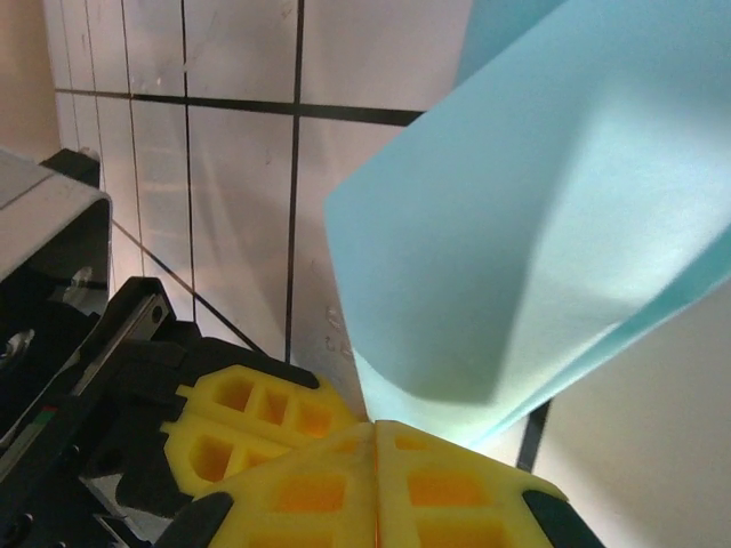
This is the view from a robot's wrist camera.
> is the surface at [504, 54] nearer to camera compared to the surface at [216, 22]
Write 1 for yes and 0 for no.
1
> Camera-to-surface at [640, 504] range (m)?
0.083 m.
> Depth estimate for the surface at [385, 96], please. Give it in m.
0.116 m.
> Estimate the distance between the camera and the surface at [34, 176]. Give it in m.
0.087 m.
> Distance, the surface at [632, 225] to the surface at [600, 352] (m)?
0.023 m.
